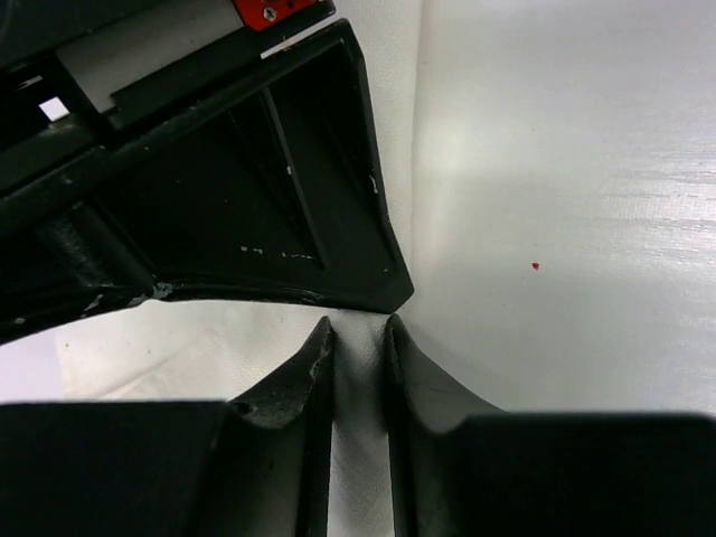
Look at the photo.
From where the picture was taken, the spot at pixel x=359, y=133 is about 104 millimetres away.
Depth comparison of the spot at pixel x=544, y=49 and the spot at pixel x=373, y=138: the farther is the spot at pixel x=544, y=49.
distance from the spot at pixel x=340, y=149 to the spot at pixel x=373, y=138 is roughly 8 millimetres
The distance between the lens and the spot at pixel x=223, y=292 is 93 millimetres.
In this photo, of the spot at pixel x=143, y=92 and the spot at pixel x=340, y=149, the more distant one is the spot at pixel x=340, y=149.
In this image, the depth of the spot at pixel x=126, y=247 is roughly 75 millimetres.
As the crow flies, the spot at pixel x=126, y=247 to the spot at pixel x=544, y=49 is 124 millimetres.
